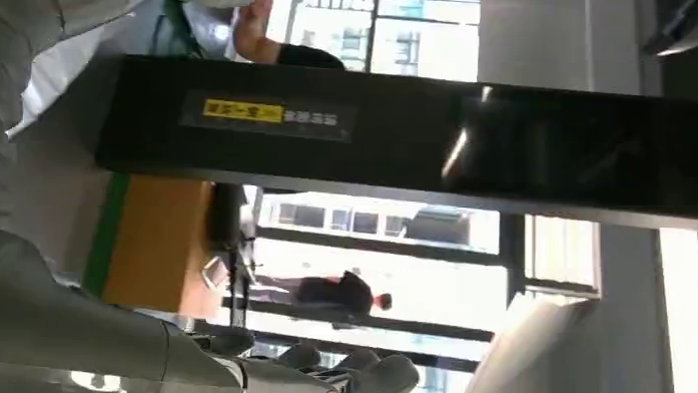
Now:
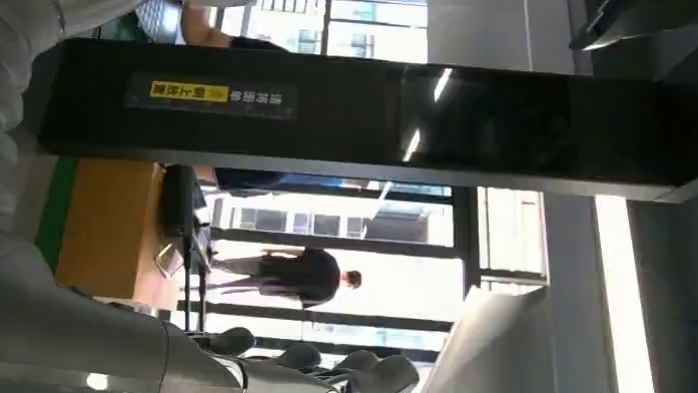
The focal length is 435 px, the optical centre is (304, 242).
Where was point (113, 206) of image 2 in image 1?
[163, 219]
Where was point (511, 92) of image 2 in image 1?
[582, 116]
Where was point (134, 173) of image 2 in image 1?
[183, 190]
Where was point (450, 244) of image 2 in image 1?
[494, 251]
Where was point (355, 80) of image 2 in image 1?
[412, 101]
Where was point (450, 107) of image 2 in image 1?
[513, 133]
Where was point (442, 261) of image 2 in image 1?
[484, 268]
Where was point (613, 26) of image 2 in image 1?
[694, 30]
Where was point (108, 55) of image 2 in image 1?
[164, 73]
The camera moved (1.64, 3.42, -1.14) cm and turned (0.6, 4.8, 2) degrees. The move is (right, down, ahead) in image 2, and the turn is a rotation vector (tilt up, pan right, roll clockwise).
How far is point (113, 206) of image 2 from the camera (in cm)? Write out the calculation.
Match in image 1: (163, 219)
Lens distortion: small
With the camera's turn undone = (163, 219) rotated by (-0.6, -4.8, -2) degrees = (121, 229)
Parallax in y = 229 - 206 = 23 px
Pixels from centre = 229 - 242 = -13 px
Depth = (focal length * move down - pixels from centre * move ahead) / parallax = (435 * 3.42 - (-13) * (-1.14)) / 23 = (1487.7 - 14.82) / 23 = 1472.88 / 23 = 64.0 cm
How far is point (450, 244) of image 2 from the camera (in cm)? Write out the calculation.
Match in image 1: (494, 251)
Lens distortion: small
With the camera's turn undone = (494, 251) rotated by (-0.6, -4.8, -2) degrees = (452, 249)
Parallax in y = 249 - 244 = 5 px, too small to triangulate
Estimated depth ≈ 329.1 cm
